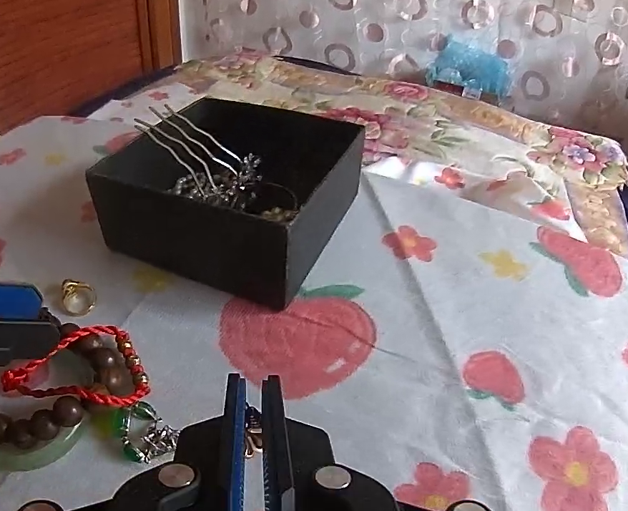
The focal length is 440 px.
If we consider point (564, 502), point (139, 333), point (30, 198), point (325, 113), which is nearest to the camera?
point (564, 502)

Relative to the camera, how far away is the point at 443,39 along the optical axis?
5.902 feet

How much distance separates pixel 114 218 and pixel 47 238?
73 millimetres

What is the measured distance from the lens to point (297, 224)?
201mm

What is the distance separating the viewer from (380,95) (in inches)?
50.02

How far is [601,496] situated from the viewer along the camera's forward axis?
0.152 m

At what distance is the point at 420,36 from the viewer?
1.818 metres

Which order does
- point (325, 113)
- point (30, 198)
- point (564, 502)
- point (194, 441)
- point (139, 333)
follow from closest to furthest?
point (194, 441) → point (564, 502) → point (139, 333) → point (30, 198) → point (325, 113)

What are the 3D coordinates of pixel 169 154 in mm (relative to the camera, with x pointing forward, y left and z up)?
(291, 99, 72)

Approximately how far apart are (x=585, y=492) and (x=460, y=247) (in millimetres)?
173

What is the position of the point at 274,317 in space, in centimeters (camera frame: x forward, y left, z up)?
(22.6, 2.0, -3.2)

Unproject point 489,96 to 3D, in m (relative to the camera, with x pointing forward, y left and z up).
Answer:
(1.712, -0.770, 0.680)

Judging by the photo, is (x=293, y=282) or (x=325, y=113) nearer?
(x=293, y=282)

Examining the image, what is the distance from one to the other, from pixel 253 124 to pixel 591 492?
0.305 m

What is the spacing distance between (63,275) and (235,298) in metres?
0.111

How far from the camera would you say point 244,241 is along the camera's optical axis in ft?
0.677

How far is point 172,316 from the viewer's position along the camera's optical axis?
0.221 m

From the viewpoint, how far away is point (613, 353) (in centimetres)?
21.9

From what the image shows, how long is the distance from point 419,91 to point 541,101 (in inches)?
33.86

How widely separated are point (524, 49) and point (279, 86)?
1.204 m

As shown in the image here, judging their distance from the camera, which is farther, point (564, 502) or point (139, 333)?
point (139, 333)

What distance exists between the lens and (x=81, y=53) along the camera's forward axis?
0.992 metres
